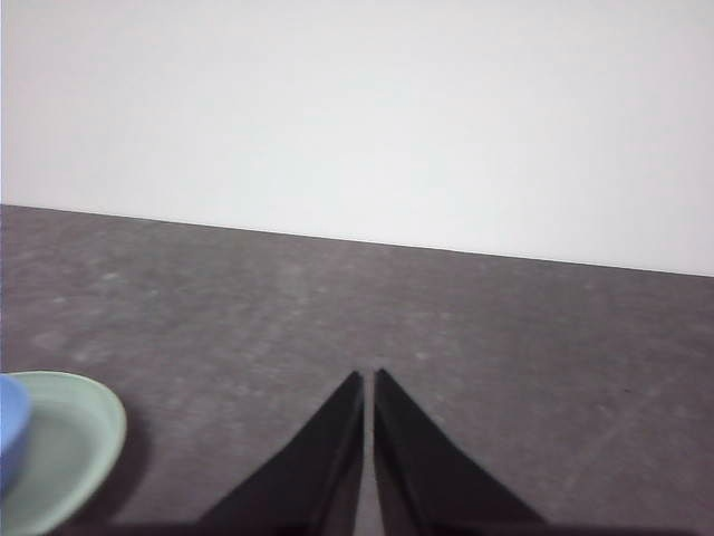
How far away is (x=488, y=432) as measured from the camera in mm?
411

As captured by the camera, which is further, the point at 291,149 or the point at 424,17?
the point at 291,149

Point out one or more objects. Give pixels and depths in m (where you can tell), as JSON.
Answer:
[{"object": "plate", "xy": [67, 441], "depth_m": 0.385}, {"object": "bowl", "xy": [12, 429]}]

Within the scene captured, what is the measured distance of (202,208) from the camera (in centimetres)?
81.3

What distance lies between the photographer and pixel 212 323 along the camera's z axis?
552 mm

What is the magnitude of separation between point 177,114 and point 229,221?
17.6cm

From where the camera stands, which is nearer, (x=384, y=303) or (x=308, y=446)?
(x=308, y=446)

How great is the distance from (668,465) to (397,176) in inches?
18.93

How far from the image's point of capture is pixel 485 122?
26.54 inches

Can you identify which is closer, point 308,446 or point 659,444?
point 308,446

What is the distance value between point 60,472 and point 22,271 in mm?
398

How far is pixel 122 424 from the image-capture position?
370 mm

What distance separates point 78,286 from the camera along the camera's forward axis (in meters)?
0.621

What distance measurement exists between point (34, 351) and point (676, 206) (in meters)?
0.776

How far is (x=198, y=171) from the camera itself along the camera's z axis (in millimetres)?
787

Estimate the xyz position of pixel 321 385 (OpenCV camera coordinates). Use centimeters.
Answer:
(-4.0, 10.9, 46.0)

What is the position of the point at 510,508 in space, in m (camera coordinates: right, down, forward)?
(0.020, 0.033, 0.069)

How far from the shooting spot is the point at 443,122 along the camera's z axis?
685 mm
